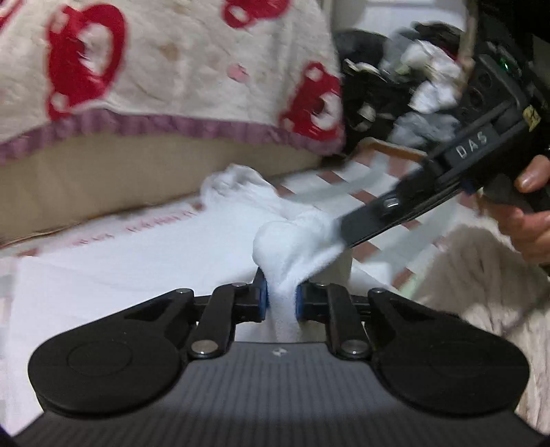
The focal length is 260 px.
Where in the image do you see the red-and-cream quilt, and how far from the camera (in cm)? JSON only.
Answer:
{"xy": [178, 68], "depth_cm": 43.0}

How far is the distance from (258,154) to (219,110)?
17.7cm

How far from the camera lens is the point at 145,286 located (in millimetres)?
332

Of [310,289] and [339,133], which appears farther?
[339,133]

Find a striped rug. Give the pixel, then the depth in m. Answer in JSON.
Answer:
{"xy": [375, 172], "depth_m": 0.803}

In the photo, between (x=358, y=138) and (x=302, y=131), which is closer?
(x=302, y=131)

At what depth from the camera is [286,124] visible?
645 mm

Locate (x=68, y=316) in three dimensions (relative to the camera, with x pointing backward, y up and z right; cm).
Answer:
(-24.9, -14.6, -29.5)

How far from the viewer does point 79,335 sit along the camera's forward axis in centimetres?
5.1

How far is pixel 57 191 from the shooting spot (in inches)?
15.24

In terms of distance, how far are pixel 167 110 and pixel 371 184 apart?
0.612 metres

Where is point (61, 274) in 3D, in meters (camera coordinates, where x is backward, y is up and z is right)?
(-0.311, -0.106, -0.368)

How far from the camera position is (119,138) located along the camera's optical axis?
428mm

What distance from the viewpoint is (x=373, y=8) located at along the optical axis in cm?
83.2

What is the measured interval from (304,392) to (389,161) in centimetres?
81.6

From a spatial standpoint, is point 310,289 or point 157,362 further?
point 310,289

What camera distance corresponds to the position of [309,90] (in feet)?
2.038

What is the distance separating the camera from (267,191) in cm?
57.8

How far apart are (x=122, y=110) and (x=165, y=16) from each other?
209 millimetres
